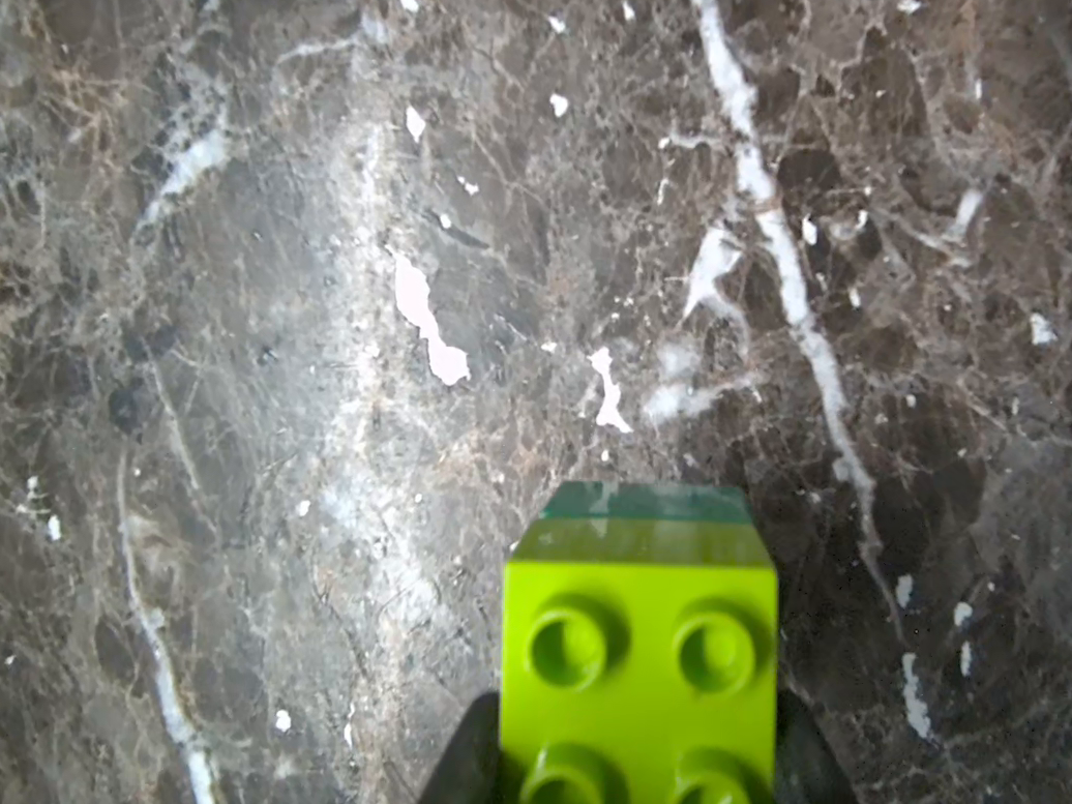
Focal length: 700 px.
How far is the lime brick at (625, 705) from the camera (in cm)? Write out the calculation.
Physical span ≈ 3.0 cm
Endpoints: (500, 703), (774, 708)
Span in the image = √((774 − 500)² + (708 − 703)²) = 274 px
Depth = focal length × physical span / span in the image = 700 × 3.0 / 274 = 7.7 cm
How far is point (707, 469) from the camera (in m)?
0.156
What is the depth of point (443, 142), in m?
0.159
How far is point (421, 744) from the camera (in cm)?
16.4
